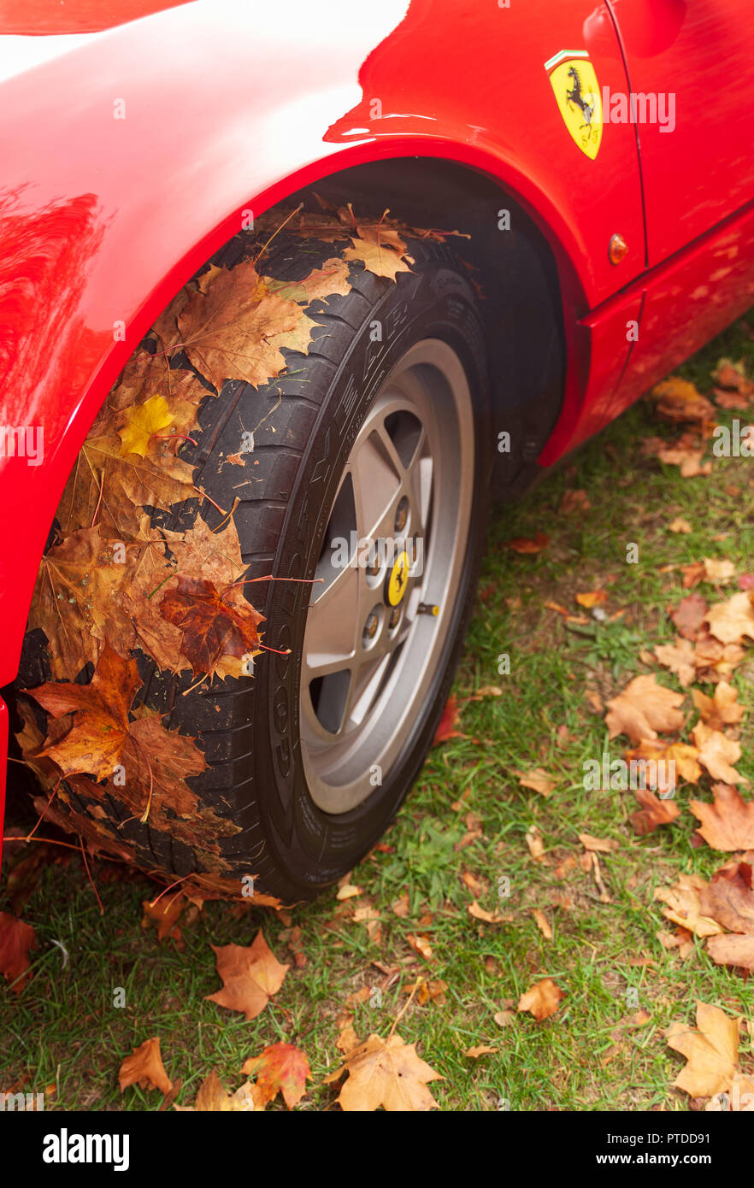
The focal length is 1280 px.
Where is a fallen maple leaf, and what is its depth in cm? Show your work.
Pixel: (93, 715)
Opposite edges: (67, 773), (114, 651)
Size in the image = sqrt((114 - 67)**2 + (773 - 651)**2) = 131 px
Actual size ~ 10.5 cm
Distance from the camera = focal length * actual size / size in the image = 1280 * 10.5 / 131 = 102.6 cm
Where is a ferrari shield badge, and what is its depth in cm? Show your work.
Pixel: (577, 97)
Opposite edges: (564, 50), (594, 158)
Size in the image = sqrt((594 - 564)**2 + (158 - 50)**2) = 112 px
Actual size ~ 10.4 cm
Distance from the camera = focal length * actual size / size in the image = 1280 * 10.4 / 112 = 118.9 cm
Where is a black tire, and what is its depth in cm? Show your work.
Pixel: (293, 549)
Opposite edges: (241, 877), (412, 245)
Size in the image = sqrt((412 - 241)**2 + (877 - 245)**2) = 655 px
Actual size ~ 54.8 cm
Distance from the camera = focal length * actual size / size in the image = 1280 * 54.8 / 655 = 107.1 cm
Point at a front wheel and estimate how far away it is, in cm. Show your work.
Pixel: (344, 573)
Opposite edges: (259, 886), (421, 245)
Size in the image = sqrt((421 - 259)**2 + (886 - 245)**2) = 661 px
Actual size ~ 62.6 cm
Distance from the camera = focal length * actual size / size in the image = 1280 * 62.6 / 661 = 121.2 cm
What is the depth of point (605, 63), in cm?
120.7
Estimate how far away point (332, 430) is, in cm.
105.4
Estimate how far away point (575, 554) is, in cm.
175.5
